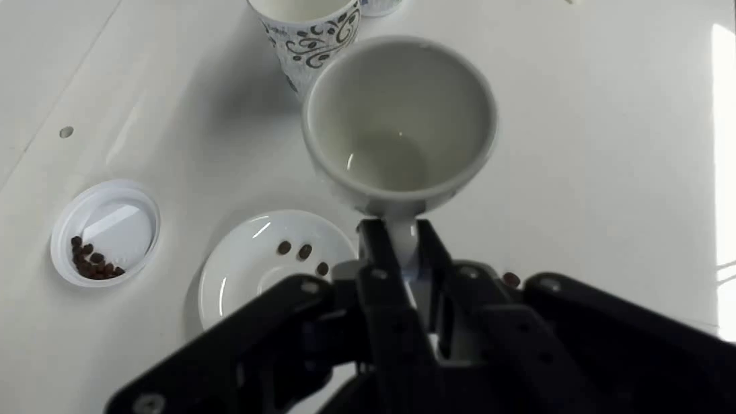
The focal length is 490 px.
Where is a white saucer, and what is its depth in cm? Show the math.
Position in the image: (218, 275)
Opposite edges: (198, 285), (339, 229)
Size in the image = √((339 - 198)² + (285 - 229)²) = 152 px
Physical size ≈ 11.3 cm
Depth = focal length × physical size / size in the image = 490 × 11.3 / 152 = 36.4 cm
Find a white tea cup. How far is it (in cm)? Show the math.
Position in the image: (403, 99)
Opposite edges: (351, 204), (444, 47)
Size in the image = √((444 - 351)² + (204 - 47)²) = 182 px
Physical size ≈ 6.2 cm
Depth = focal length × physical size / size in the image = 490 × 6.2 / 182 = 16.7 cm
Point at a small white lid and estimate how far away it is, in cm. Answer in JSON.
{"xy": [140, 215], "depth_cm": 42.0}
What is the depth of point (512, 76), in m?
0.429
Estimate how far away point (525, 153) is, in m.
0.393
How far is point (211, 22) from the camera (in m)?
0.516
